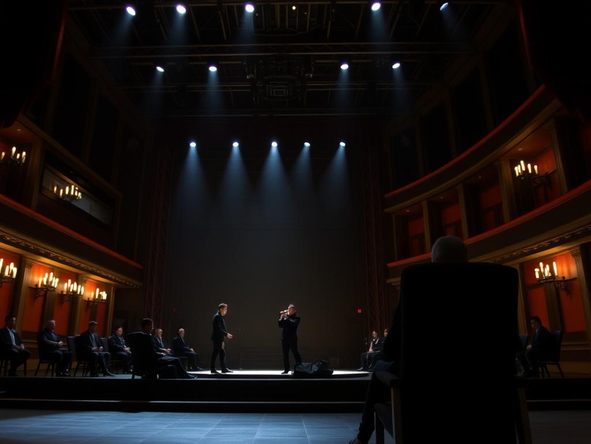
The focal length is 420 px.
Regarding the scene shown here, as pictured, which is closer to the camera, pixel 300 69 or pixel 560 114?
pixel 560 114

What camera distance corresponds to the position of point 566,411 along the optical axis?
17.3 ft

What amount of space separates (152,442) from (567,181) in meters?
9.04

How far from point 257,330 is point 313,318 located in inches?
77.7

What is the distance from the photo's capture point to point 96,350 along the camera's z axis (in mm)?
7730

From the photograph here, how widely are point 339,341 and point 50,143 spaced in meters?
10.3

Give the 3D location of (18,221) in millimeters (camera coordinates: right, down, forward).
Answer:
(-5454, -17, 8211)

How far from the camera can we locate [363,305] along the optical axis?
14125mm

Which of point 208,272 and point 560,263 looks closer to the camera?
point 560,263

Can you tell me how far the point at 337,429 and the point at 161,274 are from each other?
37.1 ft

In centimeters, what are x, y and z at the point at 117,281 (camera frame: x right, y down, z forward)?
(-550, 184, 1289)

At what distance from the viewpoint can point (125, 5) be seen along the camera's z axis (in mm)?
9719

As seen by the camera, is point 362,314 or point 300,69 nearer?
point 300,69

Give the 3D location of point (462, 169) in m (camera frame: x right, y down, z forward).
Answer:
(4.65, -1.48, 11.66)

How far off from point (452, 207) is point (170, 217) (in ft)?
31.6

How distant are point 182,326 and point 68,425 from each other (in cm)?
1041

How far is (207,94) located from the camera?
1412 cm

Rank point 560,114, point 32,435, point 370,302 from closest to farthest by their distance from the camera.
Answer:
point 32,435 → point 560,114 → point 370,302

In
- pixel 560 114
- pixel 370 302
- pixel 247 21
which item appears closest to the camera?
pixel 560 114

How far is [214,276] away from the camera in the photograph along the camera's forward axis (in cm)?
1488

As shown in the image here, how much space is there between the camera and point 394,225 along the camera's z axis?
47.1 ft

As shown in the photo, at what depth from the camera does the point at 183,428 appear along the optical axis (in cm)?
386

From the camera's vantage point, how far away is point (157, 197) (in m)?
14.3
